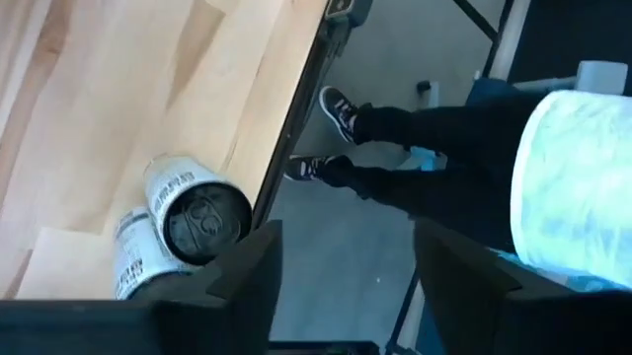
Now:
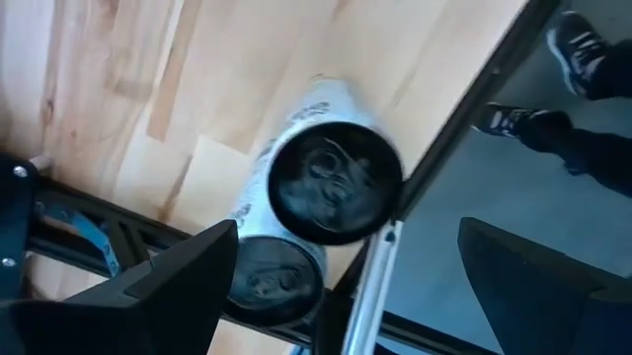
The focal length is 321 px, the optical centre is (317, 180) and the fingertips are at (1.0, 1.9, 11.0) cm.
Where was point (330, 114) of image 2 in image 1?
[197, 178]
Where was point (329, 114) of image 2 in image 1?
[197, 178]
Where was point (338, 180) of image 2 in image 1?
[210, 219]
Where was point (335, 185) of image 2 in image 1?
[209, 223]
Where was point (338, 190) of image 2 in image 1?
[212, 226]
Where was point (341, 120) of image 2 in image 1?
[207, 180]
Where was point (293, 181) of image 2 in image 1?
[181, 228]
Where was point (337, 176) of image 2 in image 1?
[209, 217]
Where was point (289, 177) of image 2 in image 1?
[177, 226]
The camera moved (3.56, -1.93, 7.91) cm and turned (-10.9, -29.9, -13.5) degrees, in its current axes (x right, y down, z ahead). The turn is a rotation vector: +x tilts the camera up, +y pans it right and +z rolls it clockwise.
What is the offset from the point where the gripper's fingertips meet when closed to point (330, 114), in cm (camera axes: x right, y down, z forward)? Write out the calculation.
Match in image 1: (197, 178)
Lens distortion: small
Corrected for the turn = (197, 178) rotated by (10.9, 29.9, 13.5) degrees = (379, 109)
Parallax in x = 379 - 330 = 49 px
Pixels from centre = 379 - 317 = 62 px
Depth = (focal length · move right - pixels from centre · move ahead) / parallax = (321 · 3.56 - 62 · 7.91) / 49 = (1142.76 - 490.42) / 49 = 652.34 / 49 = 13.3 cm
Right of the camera = (x - centre x) · depth / focal length = (330 - 317) · 13.3 / 321 = 0.5 cm
Down from the camera = (y - centre y) · depth / focal length = (114 - 180) · 13.3 / 321 = -2.7 cm
Offset = (right, down, depth) - fingertips = (0.5, -2.7, 13.3) - (1.0, 1.9, 11.0) = (-0.5, -4.6, 2.3) cm
Between the fingers? no
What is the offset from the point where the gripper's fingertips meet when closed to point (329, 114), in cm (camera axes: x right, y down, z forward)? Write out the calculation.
Match in image 1: (197, 178)
Lens distortion: small
Corrected for the turn = (197, 178) rotated by (10.9, 29.9, 13.5) degrees = (379, 109)
Parallax in x = 379 - 329 = 50 px
Pixels from centre = 379 - 317 = 62 px
Depth = (focal length · move right - pixels from centre · move ahead) / parallax = (321 · 3.56 - 62 · 7.91) / 50 = (1142.76 - 490.42) / 50 = 652.34 / 50 = 13.0 cm
Right of the camera = (x - centre x) · depth / focal length = (329 - 317) · 13.0 / 321 = 0.5 cm
Down from the camera = (y - centre y) · depth / focal length = (114 - 180) · 13.0 / 321 = -2.7 cm
Offset = (right, down, depth) - fingertips = (0.5, -2.7, 13.0) - (1.0, 1.9, 11.0) = (-0.5, -4.6, 2.0) cm
Between the fingers? no
